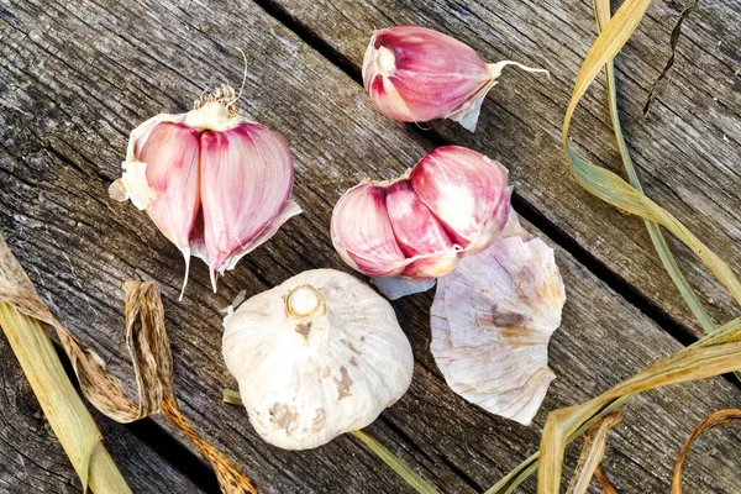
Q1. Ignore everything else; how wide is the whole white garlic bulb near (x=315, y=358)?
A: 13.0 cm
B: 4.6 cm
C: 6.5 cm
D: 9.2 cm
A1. B

